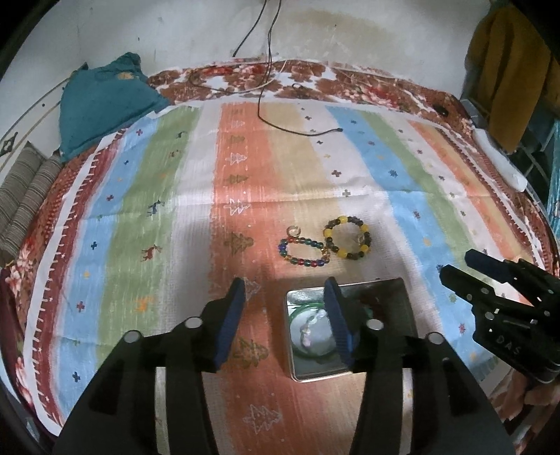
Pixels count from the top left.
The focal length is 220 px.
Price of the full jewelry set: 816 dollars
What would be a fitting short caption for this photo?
Jewelry and an open box on striped fabric
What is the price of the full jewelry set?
816 dollars
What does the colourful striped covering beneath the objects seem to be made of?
It seems to be made of woven or printed fabric.
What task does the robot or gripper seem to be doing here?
It seems to be sorting or putting away bracelets and other small jewelry.
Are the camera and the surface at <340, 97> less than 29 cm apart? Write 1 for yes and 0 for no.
0
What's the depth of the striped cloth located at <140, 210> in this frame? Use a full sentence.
The striped cloth located at <140, 210> appears at a camera distance of 31.4 cm.
